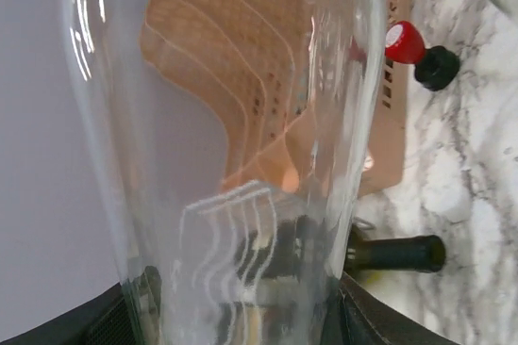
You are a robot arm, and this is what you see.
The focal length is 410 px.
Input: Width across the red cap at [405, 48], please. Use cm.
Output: Around 3.6 centimetres.
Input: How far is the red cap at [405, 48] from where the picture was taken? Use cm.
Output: Around 38.5 centimetres.
